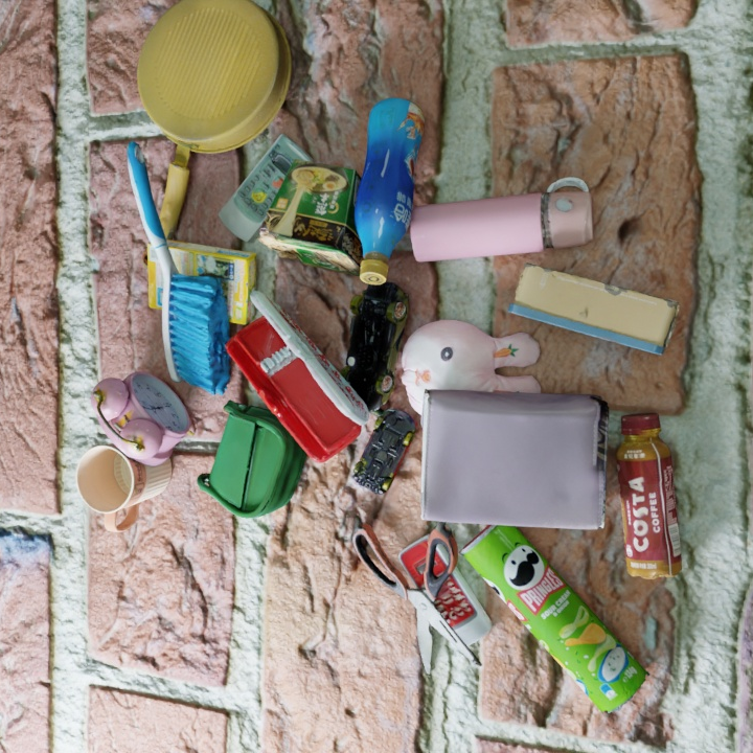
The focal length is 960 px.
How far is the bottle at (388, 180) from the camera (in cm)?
108.1
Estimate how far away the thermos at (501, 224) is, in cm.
108.1
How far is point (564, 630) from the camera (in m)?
1.040
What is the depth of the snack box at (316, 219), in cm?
112.7
